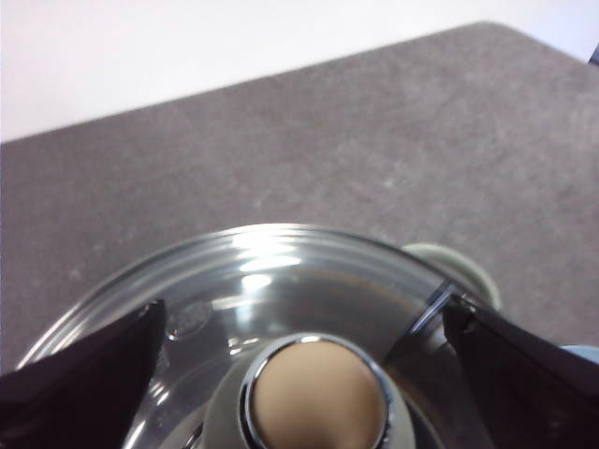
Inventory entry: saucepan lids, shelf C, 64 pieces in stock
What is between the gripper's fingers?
a round knob with a brown top
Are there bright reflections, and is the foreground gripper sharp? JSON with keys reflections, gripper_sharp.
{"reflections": true, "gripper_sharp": false}
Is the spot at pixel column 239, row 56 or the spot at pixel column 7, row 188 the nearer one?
spot at pixel column 7, row 188
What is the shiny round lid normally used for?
covering a pot or pan
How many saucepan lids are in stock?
64 pieces
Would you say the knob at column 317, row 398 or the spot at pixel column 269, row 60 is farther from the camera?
spot at pixel column 269, row 60
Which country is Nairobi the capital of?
Kenya
